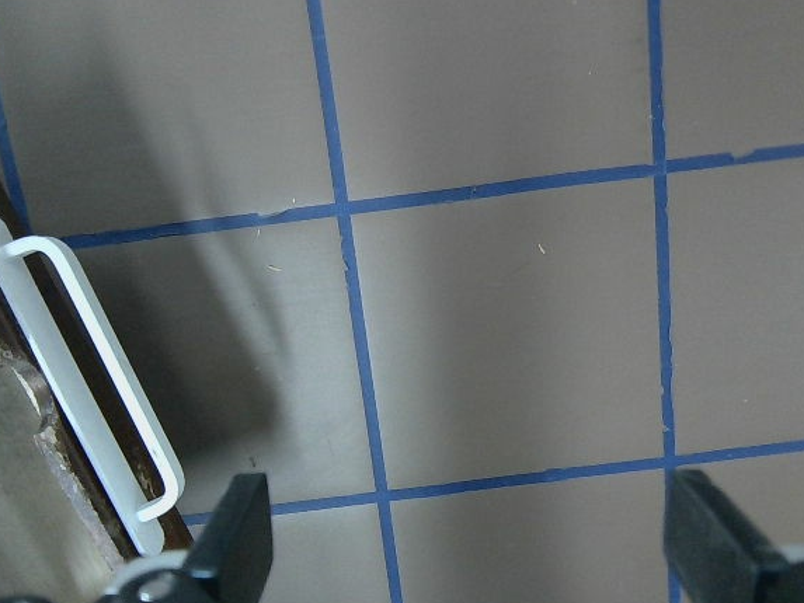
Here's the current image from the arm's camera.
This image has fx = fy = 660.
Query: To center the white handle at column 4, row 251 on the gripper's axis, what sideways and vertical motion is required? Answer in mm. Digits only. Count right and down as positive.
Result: (-230, -41)
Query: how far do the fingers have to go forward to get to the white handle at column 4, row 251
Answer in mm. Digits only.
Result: 185
